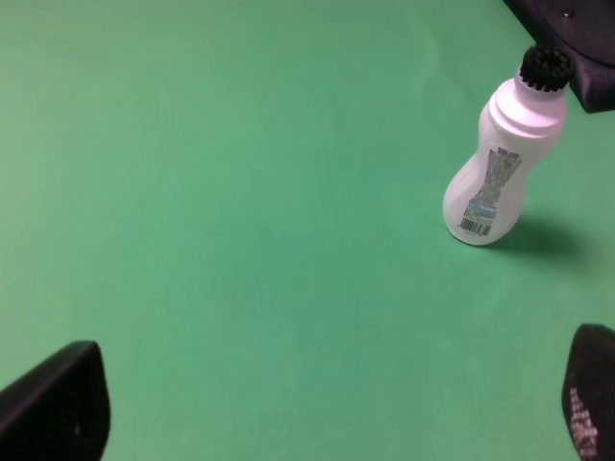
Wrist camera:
distance the spot at (x=281, y=440) to the bottle seen at (x=496, y=178) = 18.6 centimetres.
